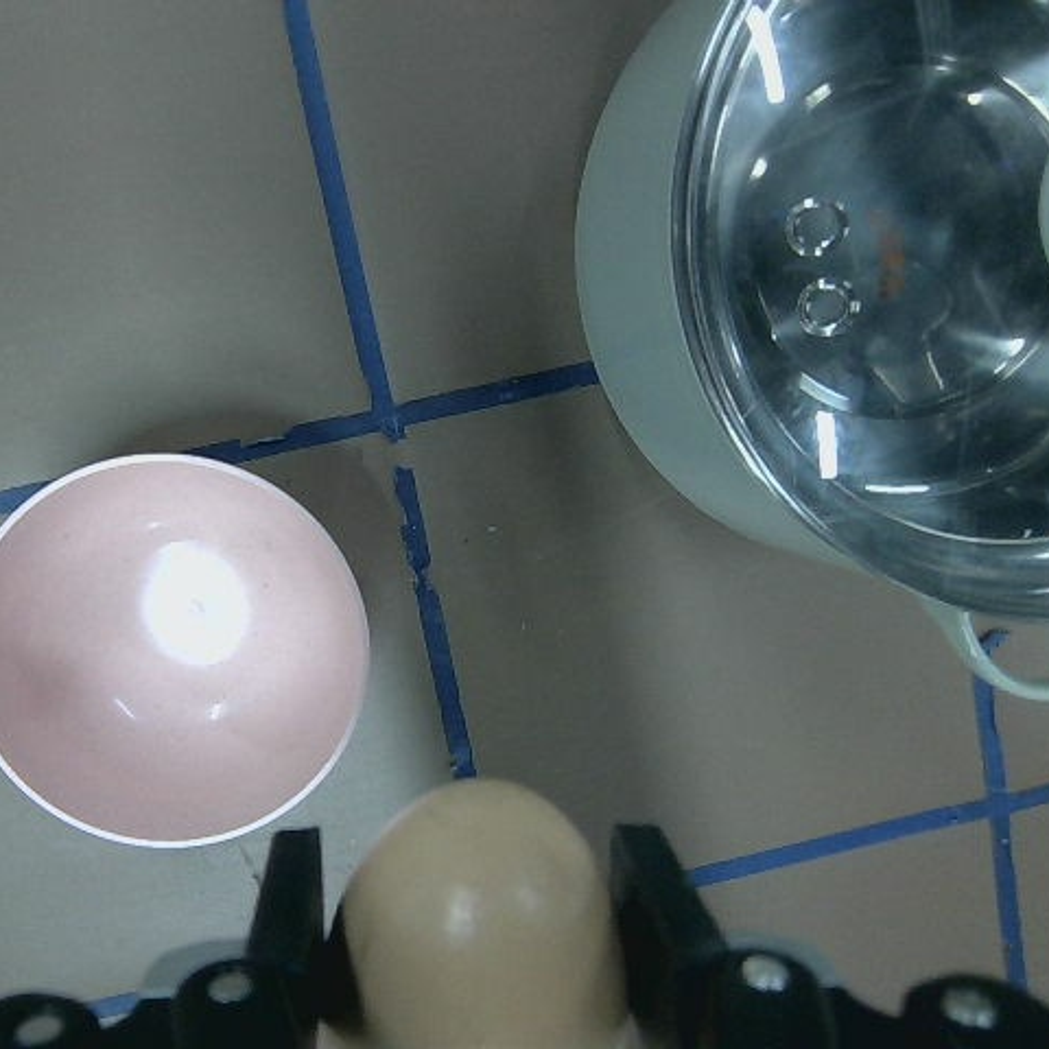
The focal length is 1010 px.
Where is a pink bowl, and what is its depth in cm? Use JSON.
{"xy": [164, 643], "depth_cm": 42.7}
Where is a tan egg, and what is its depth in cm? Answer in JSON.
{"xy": [475, 908], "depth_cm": 13.8}
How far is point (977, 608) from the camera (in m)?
0.307
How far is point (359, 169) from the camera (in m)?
0.408
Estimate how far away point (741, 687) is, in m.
0.453
